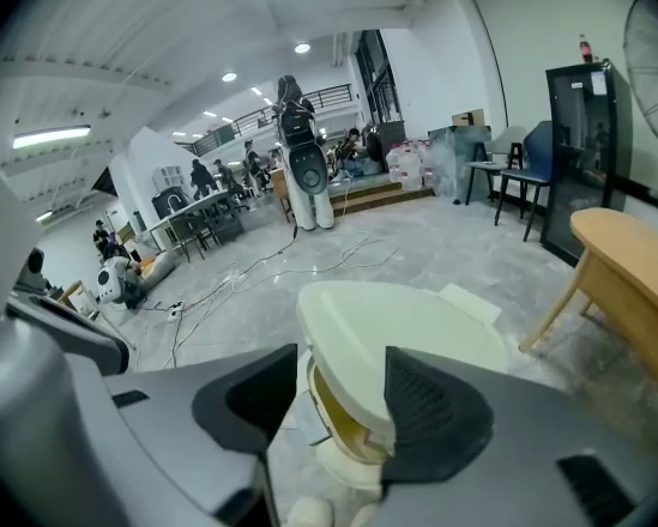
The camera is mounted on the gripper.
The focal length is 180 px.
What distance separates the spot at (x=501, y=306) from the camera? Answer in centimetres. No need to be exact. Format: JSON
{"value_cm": 56}
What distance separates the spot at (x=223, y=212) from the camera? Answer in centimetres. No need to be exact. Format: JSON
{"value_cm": 283}
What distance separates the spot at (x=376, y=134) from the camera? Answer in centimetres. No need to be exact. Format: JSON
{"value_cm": 254}
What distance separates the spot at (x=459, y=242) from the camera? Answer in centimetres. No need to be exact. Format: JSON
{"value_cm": 103}
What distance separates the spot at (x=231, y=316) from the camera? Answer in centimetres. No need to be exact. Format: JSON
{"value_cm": 105}
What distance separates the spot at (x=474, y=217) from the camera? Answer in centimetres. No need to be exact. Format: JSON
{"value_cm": 127}
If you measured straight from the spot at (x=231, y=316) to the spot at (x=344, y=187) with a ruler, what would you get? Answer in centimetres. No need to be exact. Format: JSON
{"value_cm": 230}
